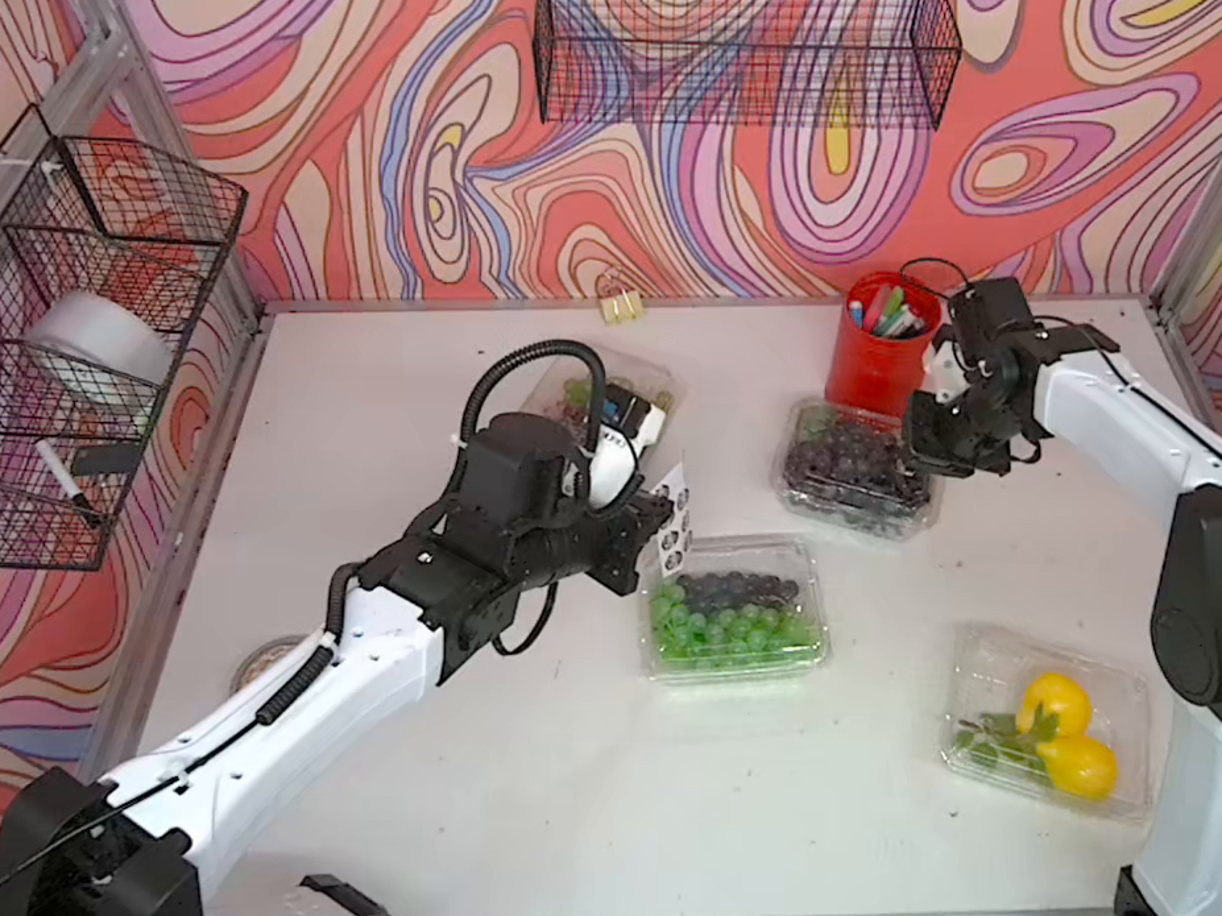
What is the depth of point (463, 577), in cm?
61.6
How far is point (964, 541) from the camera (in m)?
1.009
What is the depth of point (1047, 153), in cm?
111.9
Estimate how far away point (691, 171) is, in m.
1.124
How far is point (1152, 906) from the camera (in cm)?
66.0
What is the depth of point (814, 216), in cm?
118.4
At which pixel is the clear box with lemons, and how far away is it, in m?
(1015, 720), 0.849 m
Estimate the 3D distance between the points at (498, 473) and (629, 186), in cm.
61.5
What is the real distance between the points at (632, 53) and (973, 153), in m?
0.407
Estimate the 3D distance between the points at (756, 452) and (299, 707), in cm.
66.9
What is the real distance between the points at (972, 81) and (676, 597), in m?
0.630
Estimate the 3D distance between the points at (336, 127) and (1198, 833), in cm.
101.2
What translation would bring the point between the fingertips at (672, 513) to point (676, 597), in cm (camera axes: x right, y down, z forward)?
0.4, 9.5, 12.0
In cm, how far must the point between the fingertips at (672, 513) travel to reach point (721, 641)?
15.6
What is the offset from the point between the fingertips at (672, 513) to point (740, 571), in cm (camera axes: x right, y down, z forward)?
6.8, 7.6, 15.2
